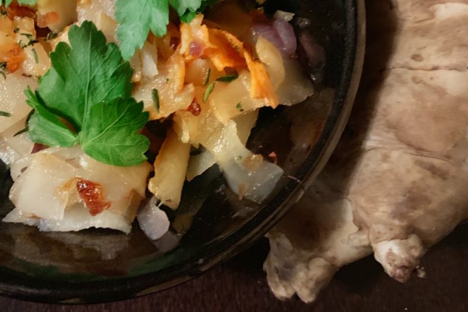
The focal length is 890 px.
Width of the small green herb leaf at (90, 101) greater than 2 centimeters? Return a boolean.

True

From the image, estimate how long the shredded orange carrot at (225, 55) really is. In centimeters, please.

Around 4 centimeters

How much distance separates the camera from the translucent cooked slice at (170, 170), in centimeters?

Around 26 centimeters

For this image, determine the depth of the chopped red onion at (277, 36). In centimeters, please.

Around 27 centimeters

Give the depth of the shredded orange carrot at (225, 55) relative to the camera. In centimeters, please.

Around 26 centimeters

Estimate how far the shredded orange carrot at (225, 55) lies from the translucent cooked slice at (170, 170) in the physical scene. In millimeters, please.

Around 37 millimeters

